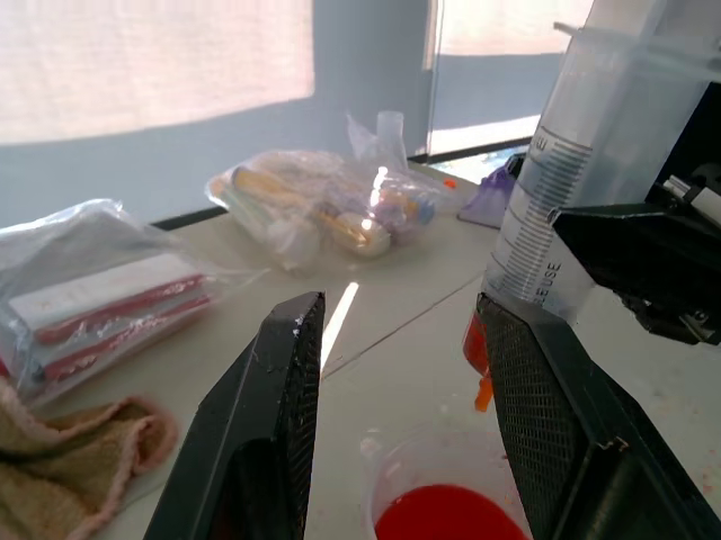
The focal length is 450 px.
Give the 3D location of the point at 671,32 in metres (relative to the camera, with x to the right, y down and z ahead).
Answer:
(0.085, -0.065, 0.119)

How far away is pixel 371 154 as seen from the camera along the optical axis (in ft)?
2.499

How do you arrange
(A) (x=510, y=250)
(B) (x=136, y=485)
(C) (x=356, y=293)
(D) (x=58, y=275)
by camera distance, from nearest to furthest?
(A) (x=510, y=250), (B) (x=136, y=485), (D) (x=58, y=275), (C) (x=356, y=293)

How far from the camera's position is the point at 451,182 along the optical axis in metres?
0.852

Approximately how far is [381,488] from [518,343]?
193 millimetres

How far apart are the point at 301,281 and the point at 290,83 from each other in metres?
0.517

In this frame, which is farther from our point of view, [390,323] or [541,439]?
[390,323]

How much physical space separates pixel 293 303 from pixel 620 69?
0.115m

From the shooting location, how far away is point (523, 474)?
76 millimetres

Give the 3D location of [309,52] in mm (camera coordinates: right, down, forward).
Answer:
(-97, -437, 887)

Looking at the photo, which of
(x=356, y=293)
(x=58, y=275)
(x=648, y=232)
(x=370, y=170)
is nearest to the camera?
(x=648, y=232)

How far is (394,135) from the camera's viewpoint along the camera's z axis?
789 mm

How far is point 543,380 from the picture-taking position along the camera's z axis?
2.76 inches

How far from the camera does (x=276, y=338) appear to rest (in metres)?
0.075

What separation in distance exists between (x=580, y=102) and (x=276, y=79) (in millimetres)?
832

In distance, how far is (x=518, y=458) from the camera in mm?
78

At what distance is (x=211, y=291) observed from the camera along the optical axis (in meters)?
0.486

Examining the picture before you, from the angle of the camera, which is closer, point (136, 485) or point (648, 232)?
point (648, 232)

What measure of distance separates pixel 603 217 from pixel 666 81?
42 mm

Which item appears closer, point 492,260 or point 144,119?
point 492,260

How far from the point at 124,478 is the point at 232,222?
43.3cm

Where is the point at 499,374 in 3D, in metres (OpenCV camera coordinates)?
(0.029, 0.021, 0.090)

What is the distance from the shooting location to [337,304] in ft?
1.700
